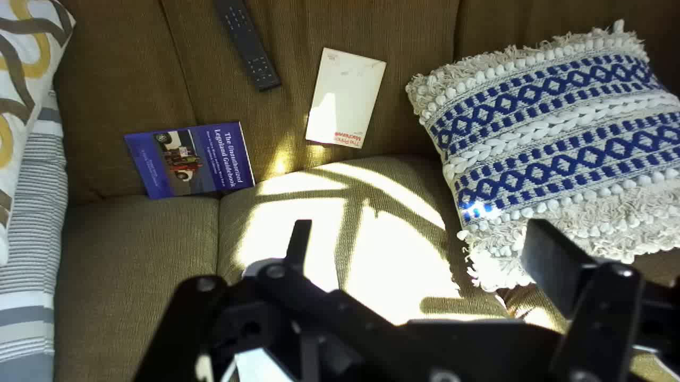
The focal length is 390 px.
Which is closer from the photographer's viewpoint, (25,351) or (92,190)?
(25,351)

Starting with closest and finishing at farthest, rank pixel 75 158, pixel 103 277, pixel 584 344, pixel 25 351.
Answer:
pixel 584 344
pixel 25 351
pixel 103 277
pixel 75 158

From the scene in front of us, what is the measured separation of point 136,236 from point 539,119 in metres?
0.785

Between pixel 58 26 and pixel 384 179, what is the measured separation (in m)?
0.623

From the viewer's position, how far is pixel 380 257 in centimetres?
69.5

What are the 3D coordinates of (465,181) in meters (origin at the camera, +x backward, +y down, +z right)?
(-0.687, -0.020, 0.216)

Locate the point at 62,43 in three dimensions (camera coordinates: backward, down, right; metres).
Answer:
(-0.656, -0.252, -0.470)

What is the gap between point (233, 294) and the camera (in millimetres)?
112

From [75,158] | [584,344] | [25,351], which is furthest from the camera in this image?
[75,158]

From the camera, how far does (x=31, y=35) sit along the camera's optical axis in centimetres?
60.1

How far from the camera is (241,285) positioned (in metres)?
0.117

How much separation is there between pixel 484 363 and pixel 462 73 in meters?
0.715

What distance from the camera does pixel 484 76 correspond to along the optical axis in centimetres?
70.5

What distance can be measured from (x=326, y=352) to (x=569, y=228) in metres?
0.627

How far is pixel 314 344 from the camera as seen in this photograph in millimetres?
96

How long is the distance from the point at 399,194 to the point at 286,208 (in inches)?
8.87

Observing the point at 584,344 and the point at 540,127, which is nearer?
the point at 584,344

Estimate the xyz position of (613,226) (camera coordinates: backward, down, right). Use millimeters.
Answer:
(-596, 52, 413)

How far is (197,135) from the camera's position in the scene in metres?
0.801

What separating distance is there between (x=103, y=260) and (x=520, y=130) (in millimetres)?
796

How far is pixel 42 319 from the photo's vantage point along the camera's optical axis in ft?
2.011

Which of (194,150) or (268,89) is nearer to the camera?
(268,89)

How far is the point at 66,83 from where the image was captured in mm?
728
